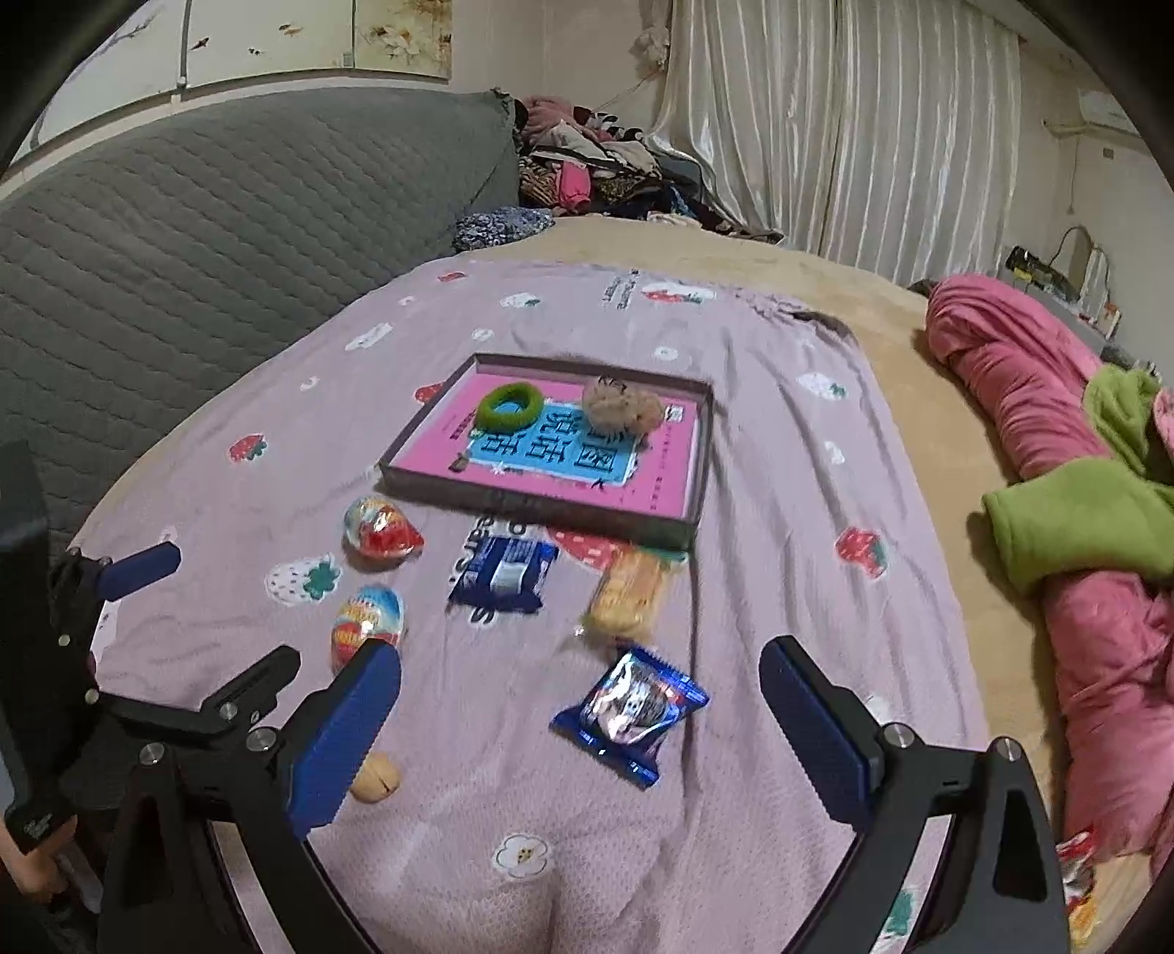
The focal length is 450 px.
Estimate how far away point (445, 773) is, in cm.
22.9
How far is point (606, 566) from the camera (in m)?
0.357
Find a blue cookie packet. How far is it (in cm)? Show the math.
Location: (503, 577)
Edges: (467, 565), (543, 581)
Size in the image = √((543 − 467)² + (581 − 565)²) = 78 px
Actual size ≈ 5.8 cm
Distance from the camera = focal length × actual size / size in the image = 450 × 5.8 / 78 = 33.5 cm
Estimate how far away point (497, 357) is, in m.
0.546
